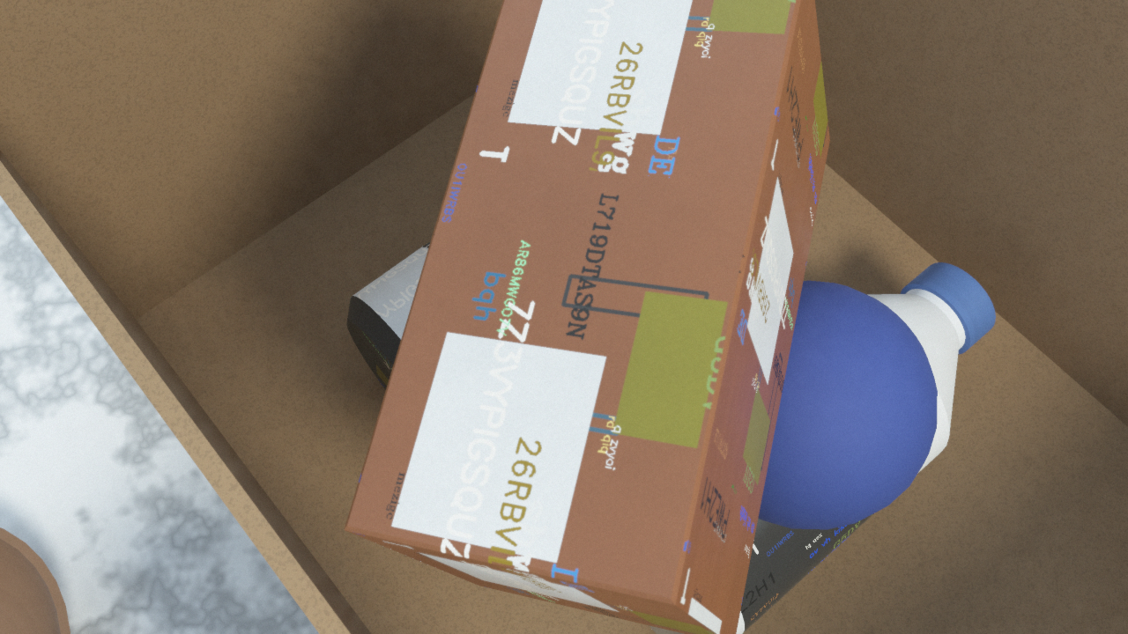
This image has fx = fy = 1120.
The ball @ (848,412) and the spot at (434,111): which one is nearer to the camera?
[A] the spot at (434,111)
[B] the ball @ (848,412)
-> [B] the ball @ (848,412)
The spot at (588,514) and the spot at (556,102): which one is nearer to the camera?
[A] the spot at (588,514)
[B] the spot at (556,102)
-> [A] the spot at (588,514)
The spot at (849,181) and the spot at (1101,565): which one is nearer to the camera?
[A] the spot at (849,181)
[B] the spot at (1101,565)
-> [B] the spot at (1101,565)
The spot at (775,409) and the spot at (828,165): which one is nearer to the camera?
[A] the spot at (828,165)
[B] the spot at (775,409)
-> [B] the spot at (775,409)
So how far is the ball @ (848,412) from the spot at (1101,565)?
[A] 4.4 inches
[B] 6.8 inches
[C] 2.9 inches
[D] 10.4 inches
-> [B] 6.8 inches
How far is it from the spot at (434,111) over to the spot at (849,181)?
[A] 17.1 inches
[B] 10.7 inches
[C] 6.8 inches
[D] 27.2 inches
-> [C] 6.8 inches
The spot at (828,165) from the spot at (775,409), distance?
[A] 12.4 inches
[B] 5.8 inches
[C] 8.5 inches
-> [C] 8.5 inches
